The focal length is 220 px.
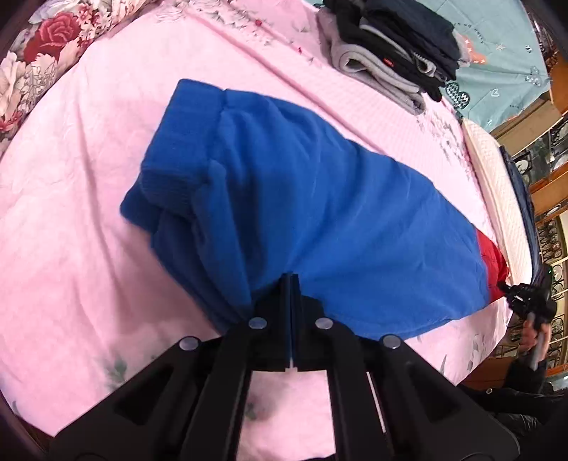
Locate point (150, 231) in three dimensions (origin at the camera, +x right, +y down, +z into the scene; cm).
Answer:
(-7.5, 0.3, 10.6)

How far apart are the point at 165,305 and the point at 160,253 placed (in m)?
0.028

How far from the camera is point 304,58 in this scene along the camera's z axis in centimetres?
25.1

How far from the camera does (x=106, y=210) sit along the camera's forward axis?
10.1 centimetres

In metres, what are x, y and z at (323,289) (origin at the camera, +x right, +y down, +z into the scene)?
(0.024, 0.038, 0.123)

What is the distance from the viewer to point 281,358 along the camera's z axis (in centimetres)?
6.2

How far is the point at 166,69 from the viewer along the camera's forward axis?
0.155 meters

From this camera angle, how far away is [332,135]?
0.155m

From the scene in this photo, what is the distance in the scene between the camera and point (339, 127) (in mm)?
225

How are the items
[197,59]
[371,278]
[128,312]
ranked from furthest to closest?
[197,59]
[371,278]
[128,312]

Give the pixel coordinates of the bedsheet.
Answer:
(89, 248)

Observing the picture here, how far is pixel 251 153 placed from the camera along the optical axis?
0.343 ft

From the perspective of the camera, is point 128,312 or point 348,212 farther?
point 348,212

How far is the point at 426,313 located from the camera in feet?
0.496

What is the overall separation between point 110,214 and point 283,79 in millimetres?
228

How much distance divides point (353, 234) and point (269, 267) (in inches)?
2.51

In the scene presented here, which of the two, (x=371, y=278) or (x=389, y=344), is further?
(x=371, y=278)

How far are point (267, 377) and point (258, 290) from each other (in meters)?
0.054

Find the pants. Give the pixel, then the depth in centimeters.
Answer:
(319, 213), 12.2 centimeters
